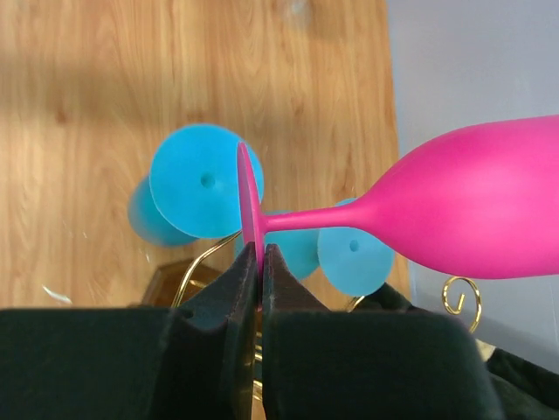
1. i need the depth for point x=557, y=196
~0.13m
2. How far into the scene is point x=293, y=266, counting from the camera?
~0.32m
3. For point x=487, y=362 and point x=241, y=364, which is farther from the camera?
Point x=487, y=362
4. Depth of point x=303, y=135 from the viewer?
~0.58m
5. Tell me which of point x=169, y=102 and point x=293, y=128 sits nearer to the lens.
Point x=169, y=102
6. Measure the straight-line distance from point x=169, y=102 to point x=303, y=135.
~0.23m
